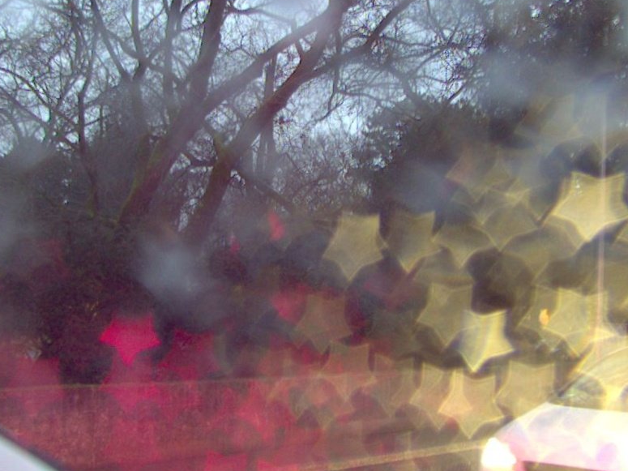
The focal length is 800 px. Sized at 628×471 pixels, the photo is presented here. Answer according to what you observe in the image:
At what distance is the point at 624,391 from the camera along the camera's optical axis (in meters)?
7.15

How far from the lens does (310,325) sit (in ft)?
37.9

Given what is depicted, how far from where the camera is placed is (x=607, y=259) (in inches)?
794

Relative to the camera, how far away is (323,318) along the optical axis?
11803 millimetres

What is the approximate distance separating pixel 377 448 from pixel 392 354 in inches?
138

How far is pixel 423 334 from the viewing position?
14457 millimetres

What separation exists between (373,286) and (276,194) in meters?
11.1

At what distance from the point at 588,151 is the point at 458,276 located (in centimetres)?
717

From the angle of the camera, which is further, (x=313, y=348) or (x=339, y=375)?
(x=313, y=348)

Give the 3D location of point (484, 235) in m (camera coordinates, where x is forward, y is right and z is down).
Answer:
(15.28, 3.06, 0.03)

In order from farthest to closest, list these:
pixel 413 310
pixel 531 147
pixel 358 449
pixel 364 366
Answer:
pixel 531 147, pixel 413 310, pixel 364 366, pixel 358 449

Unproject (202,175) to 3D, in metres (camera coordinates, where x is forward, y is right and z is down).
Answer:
(12.47, -1.72, -0.89)

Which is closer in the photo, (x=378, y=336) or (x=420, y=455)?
(x=420, y=455)

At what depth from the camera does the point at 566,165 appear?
18399 mm

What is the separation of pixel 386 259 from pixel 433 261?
2.92 ft

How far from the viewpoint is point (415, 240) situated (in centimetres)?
1444

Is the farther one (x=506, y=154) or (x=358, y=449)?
(x=506, y=154)

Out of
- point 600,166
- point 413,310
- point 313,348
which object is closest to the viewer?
point 313,348

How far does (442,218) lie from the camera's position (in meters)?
16.2

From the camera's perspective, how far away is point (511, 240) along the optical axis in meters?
15.4

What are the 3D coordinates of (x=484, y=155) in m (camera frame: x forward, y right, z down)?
(16.52, 3.25, -1.45)

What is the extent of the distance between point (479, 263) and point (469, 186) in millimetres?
1416

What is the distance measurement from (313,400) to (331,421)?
16.9 inches
